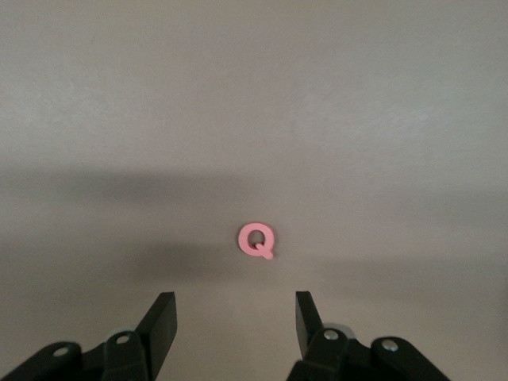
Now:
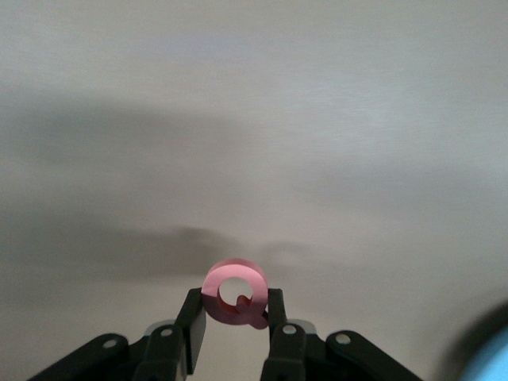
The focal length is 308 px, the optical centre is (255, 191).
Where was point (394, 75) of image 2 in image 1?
[458, 57]
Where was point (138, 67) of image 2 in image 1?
[275, 82]
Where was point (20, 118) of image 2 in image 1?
[203, 127]
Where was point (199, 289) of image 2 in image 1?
on the gripper
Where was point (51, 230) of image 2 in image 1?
[223, 201]
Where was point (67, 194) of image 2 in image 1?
[233, 174]
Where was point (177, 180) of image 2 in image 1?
[306, 156]
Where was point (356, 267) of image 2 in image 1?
[450, 210]
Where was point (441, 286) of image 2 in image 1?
out of view
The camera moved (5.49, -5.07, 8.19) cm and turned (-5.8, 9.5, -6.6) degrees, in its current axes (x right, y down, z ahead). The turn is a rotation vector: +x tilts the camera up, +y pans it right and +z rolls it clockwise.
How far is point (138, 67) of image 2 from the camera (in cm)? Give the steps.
Same point in image 1: (275, 82)
Lens distortion: small
Without the rotation = (275, 82) rotated by (5.8, -9.5, 6.6) degrees = (238, 46)
Disparity in x = 238 - 138 = 100 px
Pixels from centre = 238 - 255 = -17 px
Depth = (focal length · move right - pixels from centre · move ahead) / disparity = (308 · 5.49 - (-17) · 8.19) / 100 = (1690.92 - (-139.23)) / 100 = 1830.15 / 100 = 18.3 cm
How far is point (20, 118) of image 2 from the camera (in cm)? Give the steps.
Same point in image 1: (203, 127)
Lens distortion: small
Without the rotation = (203, 127) rotated by (5.8, -9.5, 6.6) degrees = (157, 81)
Disparity in x = 157 - 20 = 137 px
Pixels from centre = 157 - 255 = -98 px
Depth = (focal length · move right - pixels from centre · move ahead) / disparity = (308 · 5.49 - (-98) · 8.19) / 137 = (1690.92 - (-802.62)) / 137 = 2493.54 / 137 = 18.2 cm
